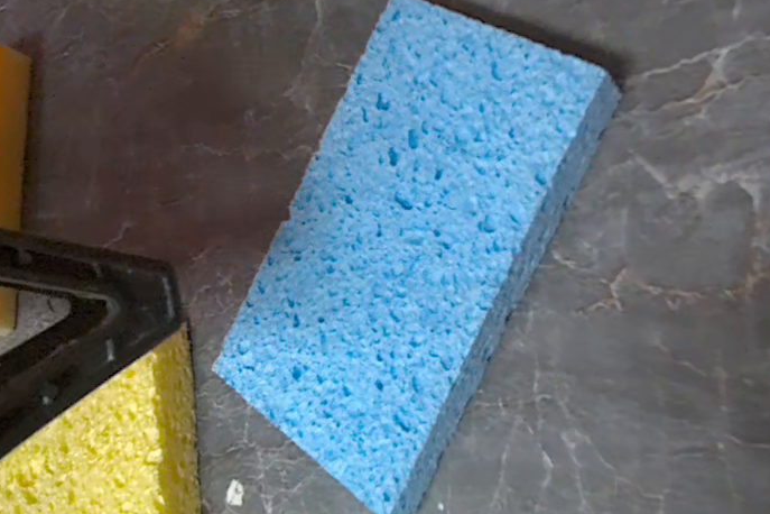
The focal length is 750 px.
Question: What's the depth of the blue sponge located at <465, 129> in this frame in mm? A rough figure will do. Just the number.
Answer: 204

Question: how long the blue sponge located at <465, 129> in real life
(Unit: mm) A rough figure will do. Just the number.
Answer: 119

